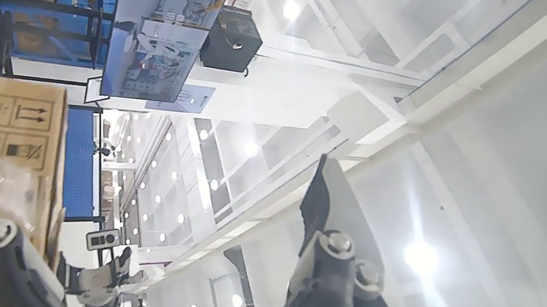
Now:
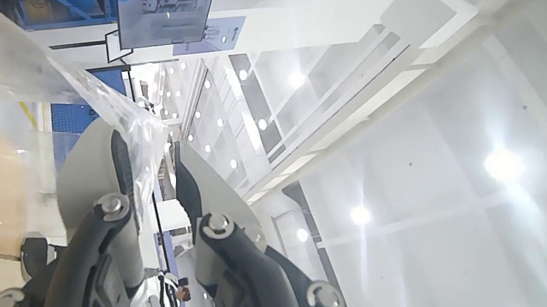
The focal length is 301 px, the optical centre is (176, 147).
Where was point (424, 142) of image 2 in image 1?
hidden
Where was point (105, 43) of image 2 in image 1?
[85, 85]
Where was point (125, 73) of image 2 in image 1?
[96, 114]
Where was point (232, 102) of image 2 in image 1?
[189, 158]
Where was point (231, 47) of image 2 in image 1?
[198, 111]
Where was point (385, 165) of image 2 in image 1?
hidden
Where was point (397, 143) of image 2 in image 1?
hidden
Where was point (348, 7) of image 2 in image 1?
[302, 98]
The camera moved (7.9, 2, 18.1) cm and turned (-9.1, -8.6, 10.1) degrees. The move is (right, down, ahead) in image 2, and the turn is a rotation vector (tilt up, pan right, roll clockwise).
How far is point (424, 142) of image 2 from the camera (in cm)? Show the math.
In image 1: hidden, so can't triangulate
Depth ~ 419.1 cm
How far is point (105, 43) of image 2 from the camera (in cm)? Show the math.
In image 1: (85, 85)
Lens distortion: small
Corrected for the turn = (85, 85) rotated by (9.1, 8.6, -10.1) degrees = (116, 50)
Disparity in x = 116 - 105 = 11 px
Pixels from centre = 116 - 176 = -60 px
Depth = (focal length * move right - pixels from centre * move ahead) / disparity = (301 * 7.9 - (-60) * 18.1) / 11 = (2377.9 - (-1086)) / 11 = 3463.9 / 11 = 314.9 cm
